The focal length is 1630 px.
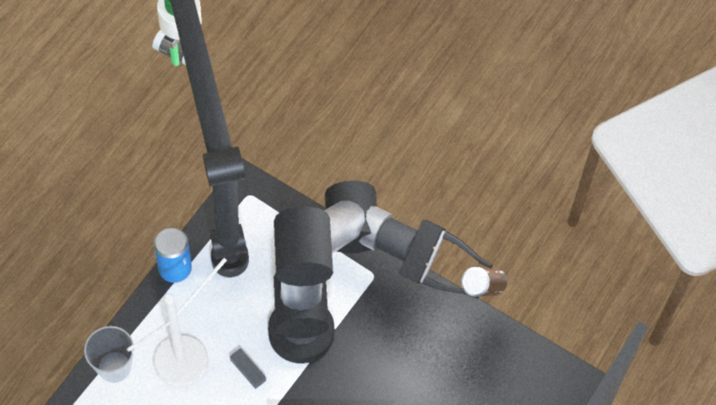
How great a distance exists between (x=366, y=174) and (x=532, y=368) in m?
1.256

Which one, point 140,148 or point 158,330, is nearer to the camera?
point 158,330

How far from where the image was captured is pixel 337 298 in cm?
322.2

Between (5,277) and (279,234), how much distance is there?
1544mm

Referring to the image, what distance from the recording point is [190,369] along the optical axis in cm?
313.1

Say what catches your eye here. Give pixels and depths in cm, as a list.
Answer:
- block [247,368]: 312.8 cm

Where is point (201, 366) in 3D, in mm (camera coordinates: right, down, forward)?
(-301, 315, 3134)

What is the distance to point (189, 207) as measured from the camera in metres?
4.258

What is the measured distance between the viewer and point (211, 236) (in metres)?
3.144

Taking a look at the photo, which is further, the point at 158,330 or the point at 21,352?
the point at 21,352

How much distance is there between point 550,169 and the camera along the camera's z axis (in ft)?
14.231

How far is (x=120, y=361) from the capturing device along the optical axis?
3.007 meters

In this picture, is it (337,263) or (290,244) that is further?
(337,263)

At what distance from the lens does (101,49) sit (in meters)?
4.472

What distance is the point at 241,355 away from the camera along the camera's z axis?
314.0cm

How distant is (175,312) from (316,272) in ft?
0.952

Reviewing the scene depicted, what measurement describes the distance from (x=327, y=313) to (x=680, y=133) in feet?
4.033

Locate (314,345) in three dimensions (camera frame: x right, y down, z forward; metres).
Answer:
(-0.084, 0.275, 3.138)
